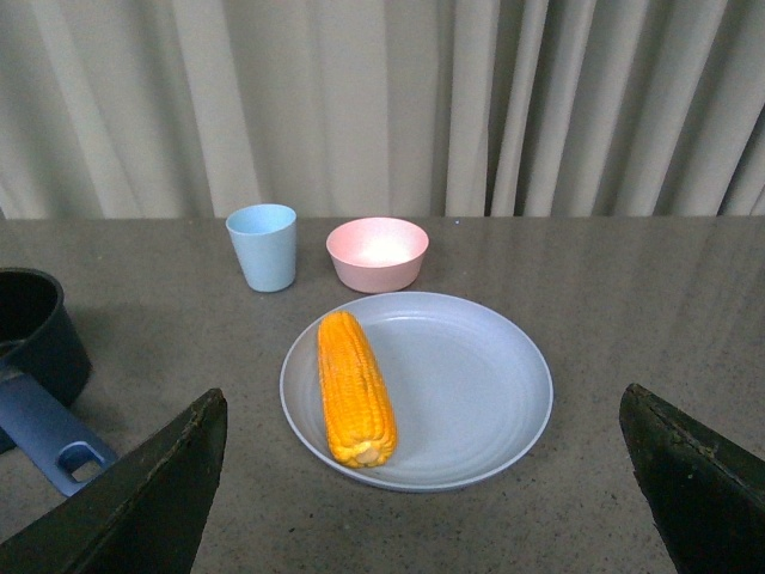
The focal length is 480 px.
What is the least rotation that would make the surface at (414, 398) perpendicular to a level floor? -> Approx. 89 deg
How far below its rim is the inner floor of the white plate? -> Approx. 23 mm
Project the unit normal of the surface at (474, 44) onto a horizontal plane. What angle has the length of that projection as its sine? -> Approx. 87 deg
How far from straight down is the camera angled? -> Approx. 57 deg
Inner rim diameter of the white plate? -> Approx. 214 mm
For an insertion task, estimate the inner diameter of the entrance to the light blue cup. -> Approx. 68 mm
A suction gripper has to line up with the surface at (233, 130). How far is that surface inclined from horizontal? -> Approx. 84 deg
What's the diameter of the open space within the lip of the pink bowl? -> Approx. 110 mm
